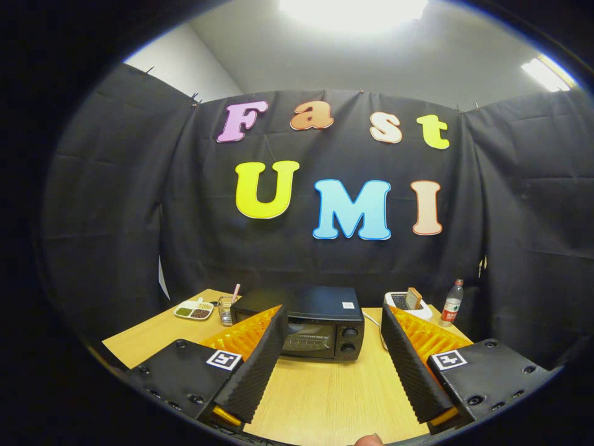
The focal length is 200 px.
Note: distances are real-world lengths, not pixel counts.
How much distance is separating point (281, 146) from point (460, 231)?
1.059m

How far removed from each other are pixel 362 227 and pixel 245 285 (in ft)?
2.173

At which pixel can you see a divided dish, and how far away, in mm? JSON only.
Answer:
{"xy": [194, 309], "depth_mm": 656}

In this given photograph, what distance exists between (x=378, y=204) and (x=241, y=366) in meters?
0.939

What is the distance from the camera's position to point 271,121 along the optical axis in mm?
1039

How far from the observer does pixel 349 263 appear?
35.13 inches

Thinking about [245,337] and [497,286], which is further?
[497,286]

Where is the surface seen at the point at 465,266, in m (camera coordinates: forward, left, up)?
(0.731, -0.825, -0.245)

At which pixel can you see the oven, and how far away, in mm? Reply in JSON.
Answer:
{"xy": [315, 322], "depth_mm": 408}

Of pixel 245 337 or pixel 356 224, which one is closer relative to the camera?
pixel 245 337

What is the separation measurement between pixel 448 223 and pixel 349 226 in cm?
52.9

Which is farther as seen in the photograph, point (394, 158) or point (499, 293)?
point (394, 158)

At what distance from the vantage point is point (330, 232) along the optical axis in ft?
3.015

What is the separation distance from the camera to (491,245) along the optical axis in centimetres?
61.5

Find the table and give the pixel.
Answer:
(334, 396)

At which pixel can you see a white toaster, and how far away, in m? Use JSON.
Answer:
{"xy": [408, 305], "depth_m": 0.504}

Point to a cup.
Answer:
[226, 308]

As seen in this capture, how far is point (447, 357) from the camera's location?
0.048 metres

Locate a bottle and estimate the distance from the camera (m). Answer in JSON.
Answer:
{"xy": [451, 303], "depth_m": 0.501}

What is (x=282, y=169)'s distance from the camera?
98.6 cm

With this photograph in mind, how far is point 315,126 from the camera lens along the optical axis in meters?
1.000

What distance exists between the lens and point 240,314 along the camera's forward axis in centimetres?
43.3

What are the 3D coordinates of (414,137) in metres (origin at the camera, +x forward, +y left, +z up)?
(0.898, -0.624, 0.567)
